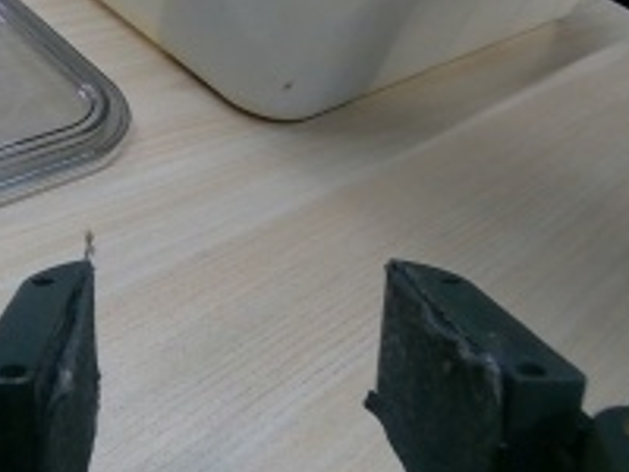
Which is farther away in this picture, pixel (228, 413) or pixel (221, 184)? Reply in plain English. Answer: Pixel (221, 184) is the more distant one.
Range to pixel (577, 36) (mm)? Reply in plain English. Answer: I'd say 428 millimeters.
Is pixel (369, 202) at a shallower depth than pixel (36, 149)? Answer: no
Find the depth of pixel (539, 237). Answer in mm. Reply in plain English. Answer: That's 261 millimeters.
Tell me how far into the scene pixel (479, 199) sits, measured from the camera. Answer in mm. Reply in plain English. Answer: I'd estimate 266 millimeters.
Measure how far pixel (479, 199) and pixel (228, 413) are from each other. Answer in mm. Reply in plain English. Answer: Roughly 145 millimeters.
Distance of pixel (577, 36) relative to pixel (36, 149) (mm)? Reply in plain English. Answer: Looks like 337 millimeters.
